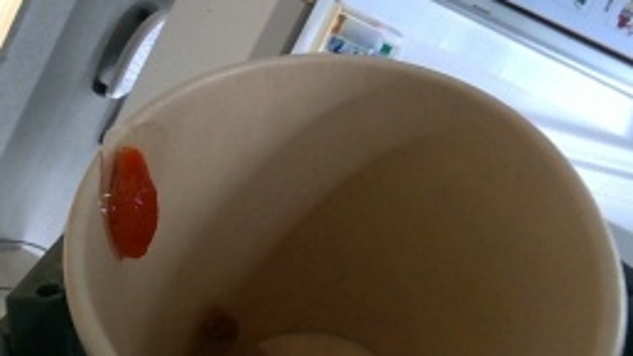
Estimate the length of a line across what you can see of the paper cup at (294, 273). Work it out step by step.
Physical size ≈ 7.0 cm
Endpoints: (67, 273), (619, 273)
Apparent size = 619 − 67 = 552 px
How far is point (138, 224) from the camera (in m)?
0.085
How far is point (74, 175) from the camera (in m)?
2.174
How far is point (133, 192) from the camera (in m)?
0.083
